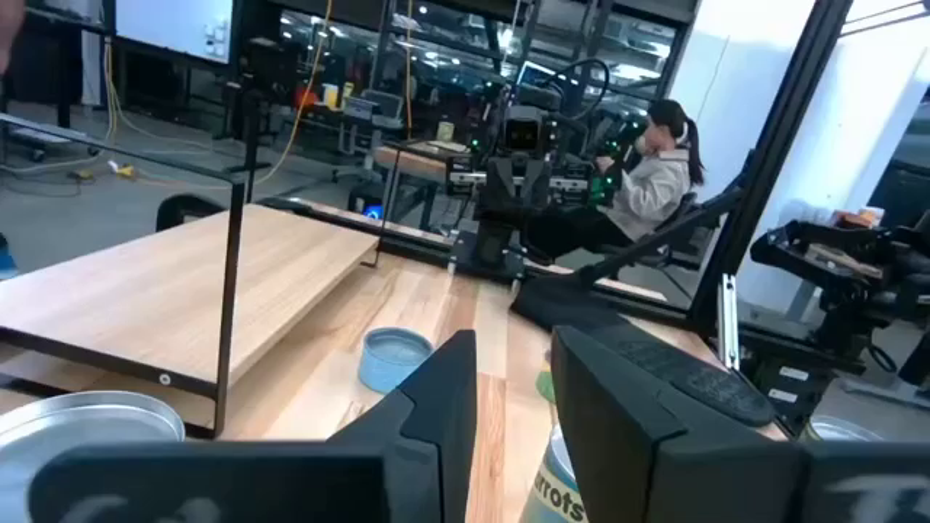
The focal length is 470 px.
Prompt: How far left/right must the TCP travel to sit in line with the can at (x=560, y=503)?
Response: Right: 33 mm

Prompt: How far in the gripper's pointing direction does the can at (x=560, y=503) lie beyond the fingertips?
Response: 75 mm

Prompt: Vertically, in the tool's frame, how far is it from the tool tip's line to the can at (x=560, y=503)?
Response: Down: 127 mm

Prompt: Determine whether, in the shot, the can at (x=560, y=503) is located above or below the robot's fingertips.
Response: Below

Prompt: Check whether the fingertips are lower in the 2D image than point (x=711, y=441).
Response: No

